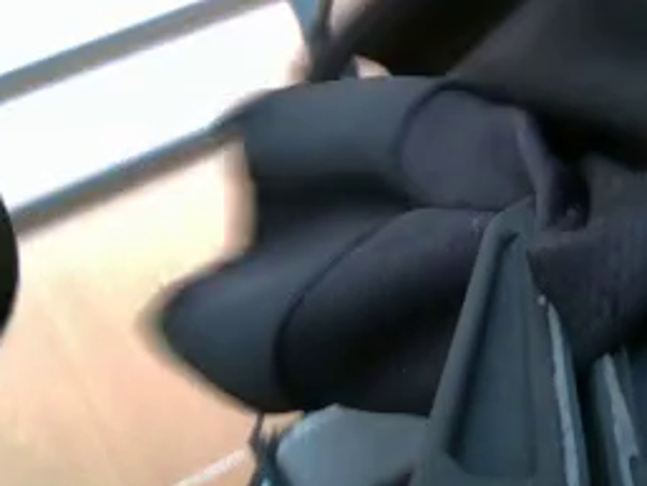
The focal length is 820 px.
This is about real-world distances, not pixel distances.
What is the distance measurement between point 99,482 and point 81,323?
20.6 cm

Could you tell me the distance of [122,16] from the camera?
46.81 inches

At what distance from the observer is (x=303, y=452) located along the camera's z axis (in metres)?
0.906

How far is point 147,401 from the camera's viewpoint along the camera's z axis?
1137 millimetres

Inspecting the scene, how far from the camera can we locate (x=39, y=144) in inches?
45.89

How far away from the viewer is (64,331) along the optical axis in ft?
3.746

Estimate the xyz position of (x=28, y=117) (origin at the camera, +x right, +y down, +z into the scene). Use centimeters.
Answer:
(-37.4, -16.4, 116.9)

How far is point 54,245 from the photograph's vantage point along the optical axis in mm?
1154

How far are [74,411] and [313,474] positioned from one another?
0.380 m

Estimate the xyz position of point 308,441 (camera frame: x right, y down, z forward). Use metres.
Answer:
(-0.014, 0.214, 0.896)

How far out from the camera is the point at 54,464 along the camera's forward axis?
1118 millimetres

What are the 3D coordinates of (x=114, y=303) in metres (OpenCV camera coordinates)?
(-0.267, 0.080, 1.151)

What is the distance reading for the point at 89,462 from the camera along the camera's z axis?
1.122 metres

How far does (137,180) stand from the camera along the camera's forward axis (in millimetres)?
1170
